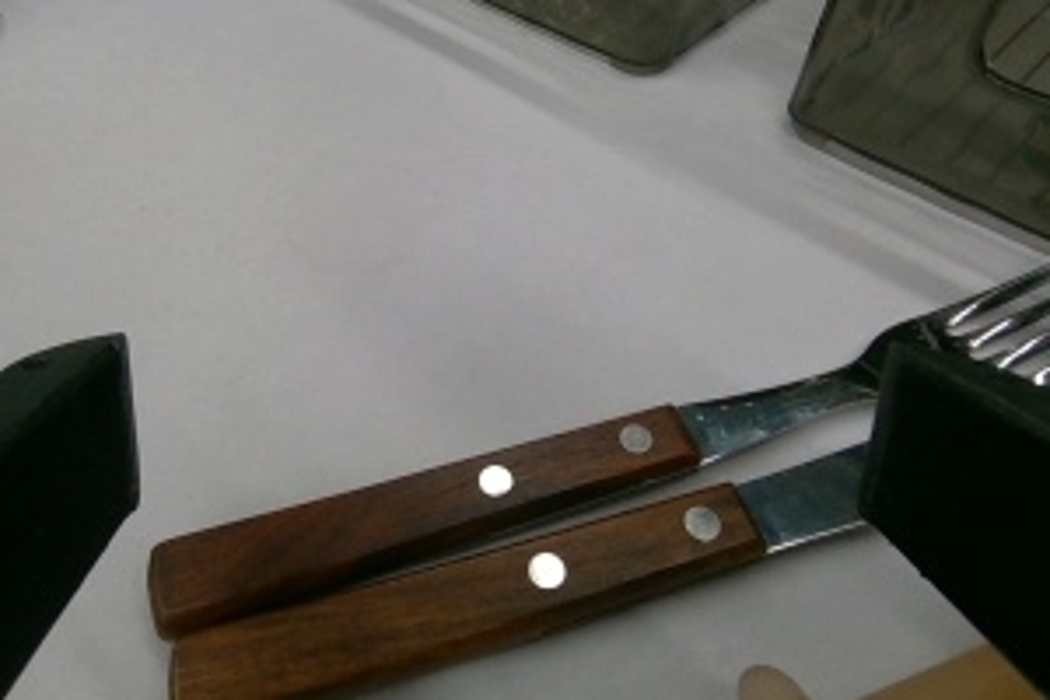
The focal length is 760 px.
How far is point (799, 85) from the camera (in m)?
0.194
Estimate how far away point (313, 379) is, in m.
0.161
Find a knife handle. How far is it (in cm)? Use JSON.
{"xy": [257, 561], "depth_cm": 12.5}
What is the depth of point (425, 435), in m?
0.150
